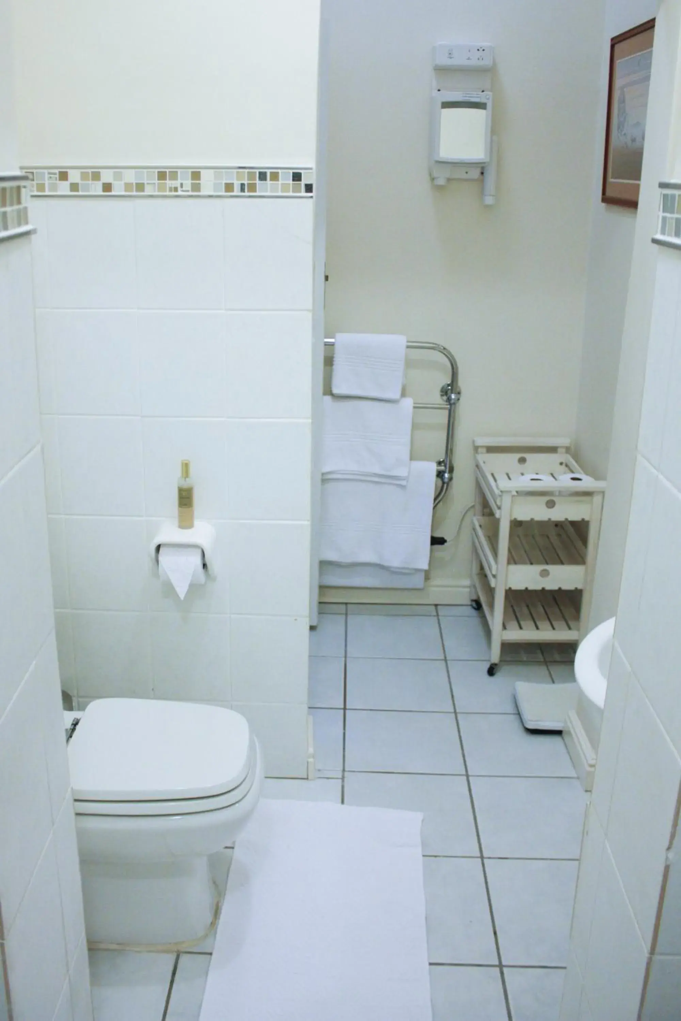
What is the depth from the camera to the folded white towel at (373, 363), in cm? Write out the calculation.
Opposite edges: (332, 368), (404, 368)
Physical span across the line of sight ≈ 24.7 cm
Apparent span = 404 - 332 = 72 px
Focal length ≈ 950 px
Distance = focal length × physical span / apparent span = 950 × 24.7 / 72 = 325.9 cm
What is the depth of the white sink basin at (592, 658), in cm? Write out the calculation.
Opposite edges: (612, 617), (600, 709)
Physical span across the line of sight ≈ 16.1 cm
Apparent span = √((612 - 600)² + (709 - 617)²) = 93 px
Distance = focal length × physical span / apparent span = 950 × 16.1 / 93 = 164.5 cm
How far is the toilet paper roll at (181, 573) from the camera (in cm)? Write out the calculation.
Opposite edges: (181, 545), (181, 600)
Physical span across the line of sight ≈ 13.3 cm
Apparent span = 600 - 545 = 55 px
Distance = focal length × physical span / apparent span = 950 × 13.3 / 55 = 229.7 cm
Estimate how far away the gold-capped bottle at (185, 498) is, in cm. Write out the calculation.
Opposite edges: (185, 459), (185, 529)
Physical span across the line of sight ≈ 16.8 cm
Apparent span = 529 - 459 = 70 px
Distance = focal length × physical span / apparent span = 950 × 16.8 / 70 = 228.0 cm
